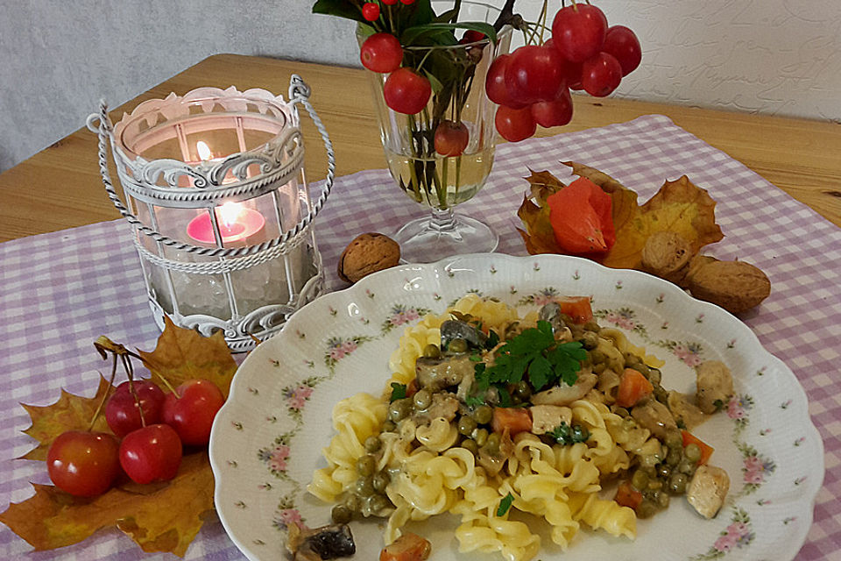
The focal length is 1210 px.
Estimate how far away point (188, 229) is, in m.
0.60
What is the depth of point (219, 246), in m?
0.58
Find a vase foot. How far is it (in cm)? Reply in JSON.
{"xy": [444, 237], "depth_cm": 68.6}
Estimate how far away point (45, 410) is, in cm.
56.9
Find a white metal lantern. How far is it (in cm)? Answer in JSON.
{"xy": [219, 207], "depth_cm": 57.7}
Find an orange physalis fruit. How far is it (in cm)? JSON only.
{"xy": [582, 217], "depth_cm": 63.0}
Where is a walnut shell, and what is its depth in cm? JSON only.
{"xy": [730, 285], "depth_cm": 60.6}
